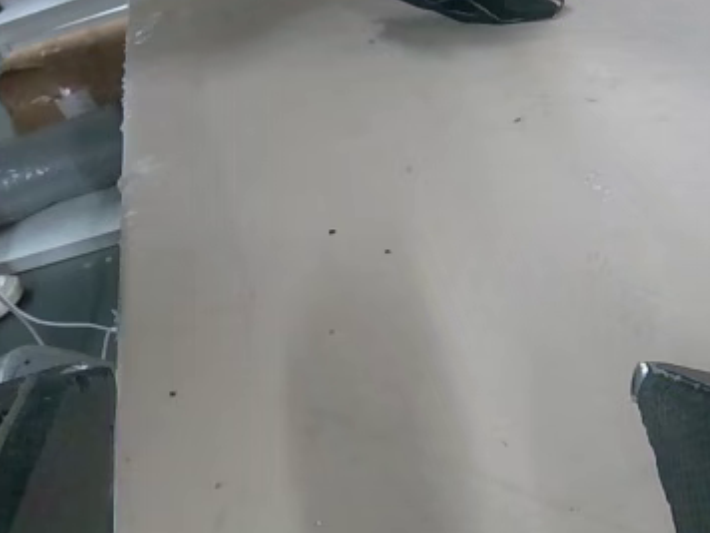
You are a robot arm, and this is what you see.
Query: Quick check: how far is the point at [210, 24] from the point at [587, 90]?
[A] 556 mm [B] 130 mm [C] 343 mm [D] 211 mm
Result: [B]
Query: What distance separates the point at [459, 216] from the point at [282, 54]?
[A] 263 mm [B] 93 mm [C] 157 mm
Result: [B]
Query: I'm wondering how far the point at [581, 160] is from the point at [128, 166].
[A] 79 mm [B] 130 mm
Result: [B]
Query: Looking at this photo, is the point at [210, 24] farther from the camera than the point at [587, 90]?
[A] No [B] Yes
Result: [B]
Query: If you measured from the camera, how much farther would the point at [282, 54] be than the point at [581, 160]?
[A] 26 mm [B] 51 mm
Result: [B]
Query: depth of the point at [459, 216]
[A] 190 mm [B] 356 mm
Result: [A]
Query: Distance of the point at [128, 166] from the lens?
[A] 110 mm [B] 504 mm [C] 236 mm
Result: [C]
